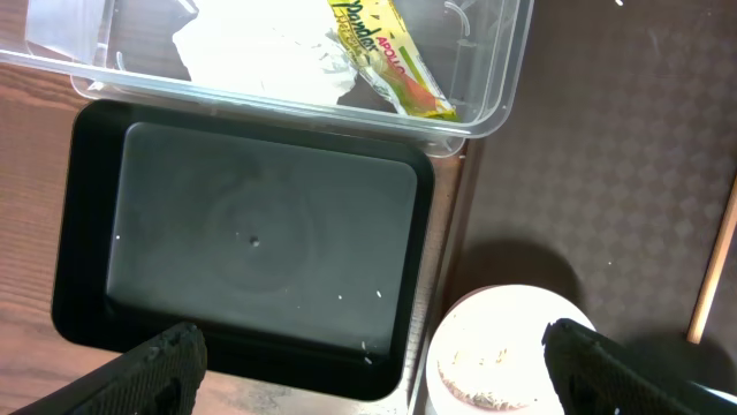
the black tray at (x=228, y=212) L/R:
left
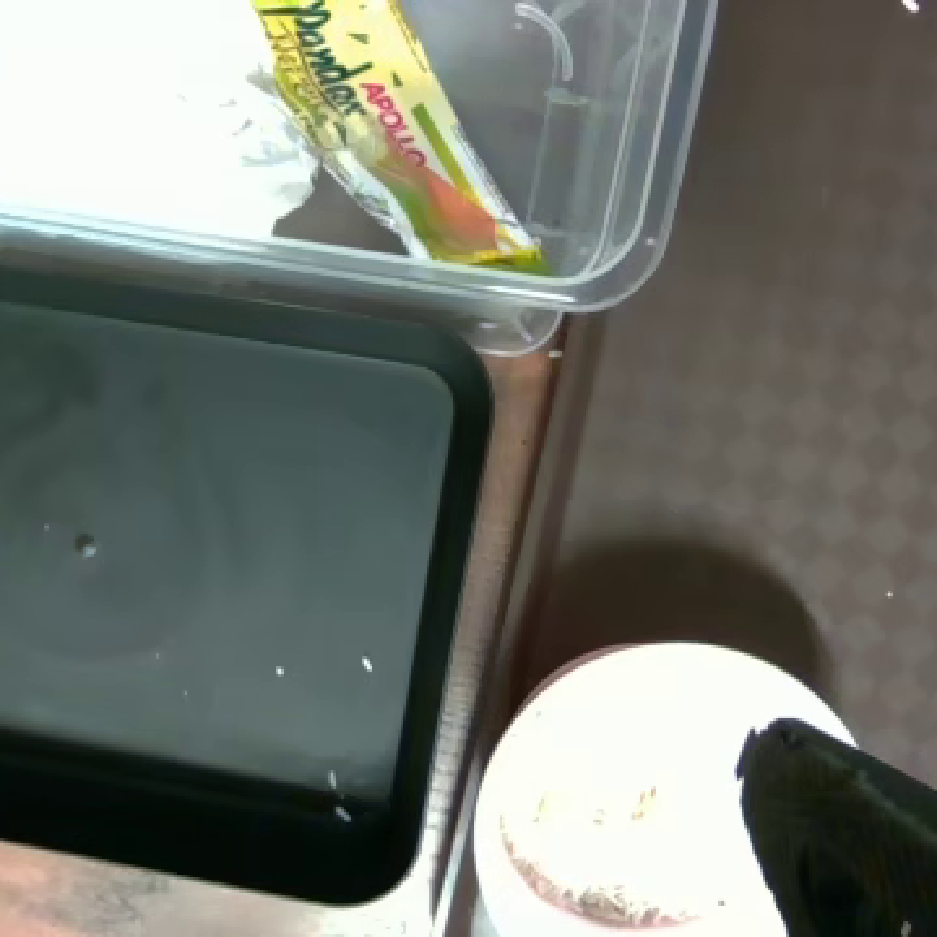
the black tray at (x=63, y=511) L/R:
left
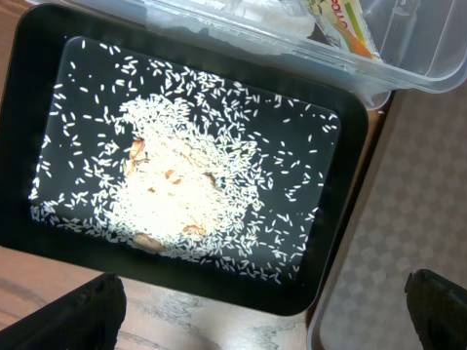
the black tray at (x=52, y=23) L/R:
left
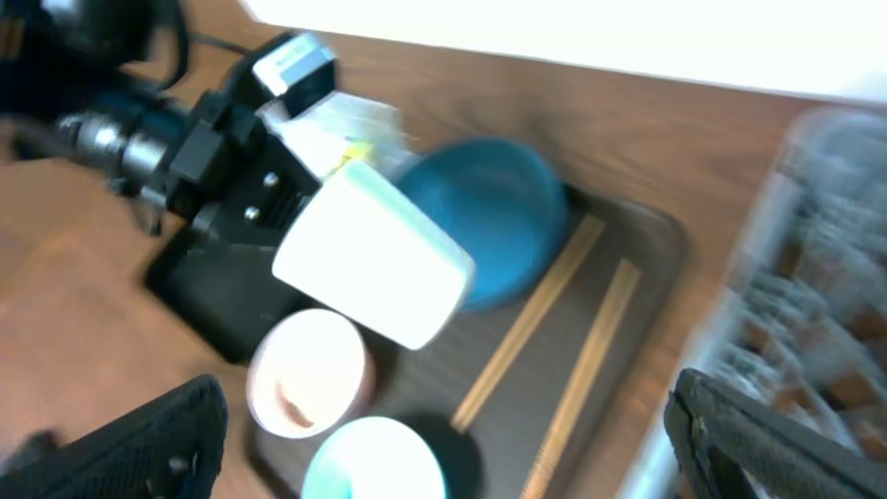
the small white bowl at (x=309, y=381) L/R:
left
